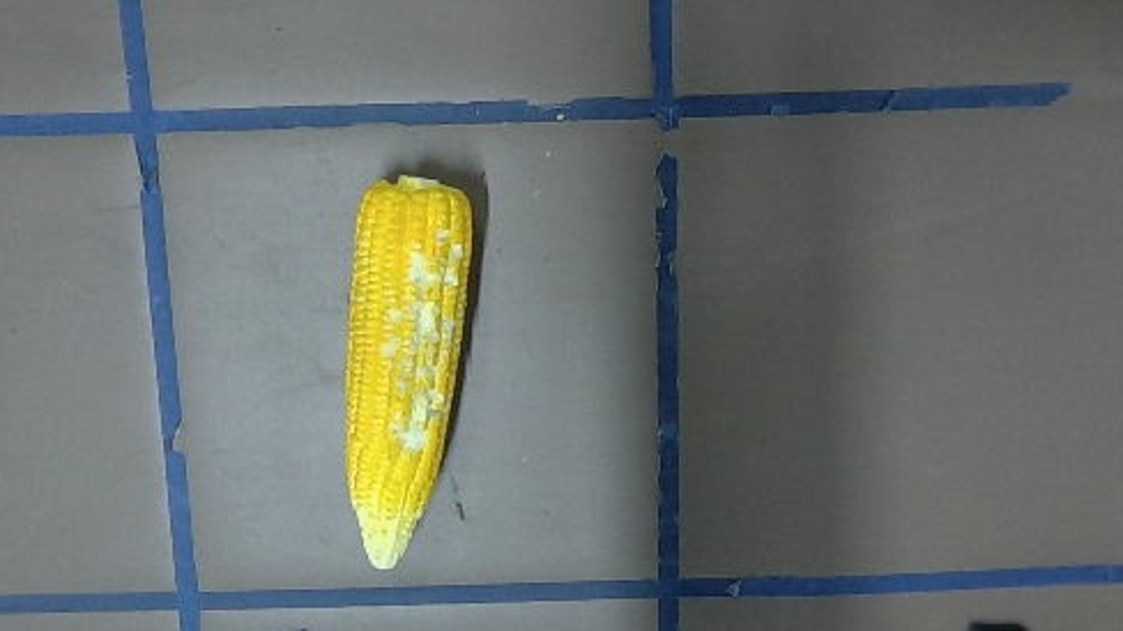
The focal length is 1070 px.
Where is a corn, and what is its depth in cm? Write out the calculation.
Location: (410, 272)
Opposite edges: (384, 568), (419, 178)
Span in pixels = sqrt((419 - 384)^2 + (568 - 178)^2) = 392 px
True span: about 18.4 cm
Depth = focal length * true span / span in pixels = 1070 * 18.4 / 392 = 50.2 cm
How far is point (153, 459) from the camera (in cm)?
52.3
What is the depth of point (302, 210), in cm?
50.0
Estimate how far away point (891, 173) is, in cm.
49.6
